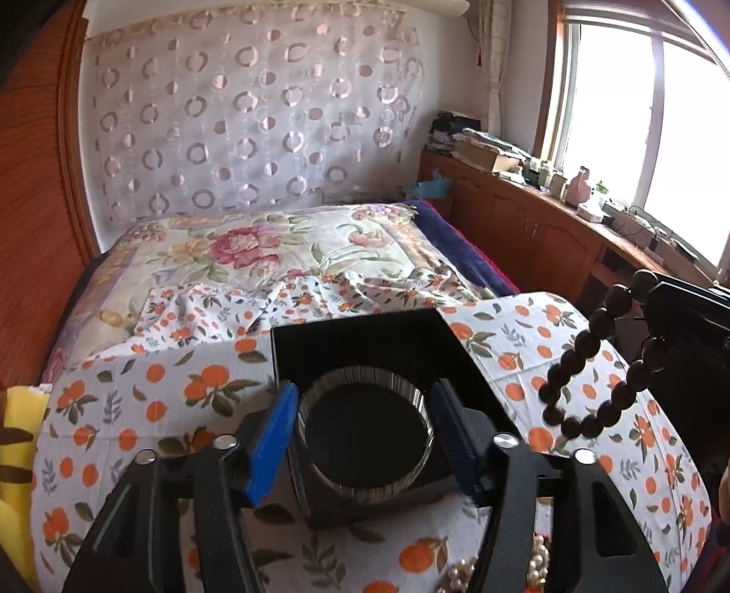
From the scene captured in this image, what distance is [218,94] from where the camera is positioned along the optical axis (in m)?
1.279

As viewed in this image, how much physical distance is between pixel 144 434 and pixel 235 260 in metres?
0.800

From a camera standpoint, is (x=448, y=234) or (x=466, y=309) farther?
(x=448, y=234)

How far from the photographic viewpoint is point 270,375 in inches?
8.81

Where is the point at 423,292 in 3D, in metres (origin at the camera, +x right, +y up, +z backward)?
(0.139, 0.011, -0.676)

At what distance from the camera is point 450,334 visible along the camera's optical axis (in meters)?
0.204

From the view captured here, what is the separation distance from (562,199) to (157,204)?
2509mm

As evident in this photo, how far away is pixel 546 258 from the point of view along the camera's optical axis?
1.218 metres

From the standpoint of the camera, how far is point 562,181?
125.4 cm

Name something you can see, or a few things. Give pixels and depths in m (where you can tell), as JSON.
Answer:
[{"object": "dark wooden bead bracelet", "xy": [595, 364]}, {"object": "black cushion", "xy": [366, 428]}, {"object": "black jewelry box", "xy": [366, 350], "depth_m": 0.215}]

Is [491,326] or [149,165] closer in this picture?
[491,326]

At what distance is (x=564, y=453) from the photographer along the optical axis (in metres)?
0.174

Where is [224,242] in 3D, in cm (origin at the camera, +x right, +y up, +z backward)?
(-52.1, 20.8, -97.2)

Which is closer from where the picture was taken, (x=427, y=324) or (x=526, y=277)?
(x=427, y=324)

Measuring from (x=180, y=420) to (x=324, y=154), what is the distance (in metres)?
1.943

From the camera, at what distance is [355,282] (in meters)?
0.798

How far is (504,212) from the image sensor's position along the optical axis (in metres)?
1.426

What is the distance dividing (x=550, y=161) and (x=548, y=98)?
44.9 centimetres
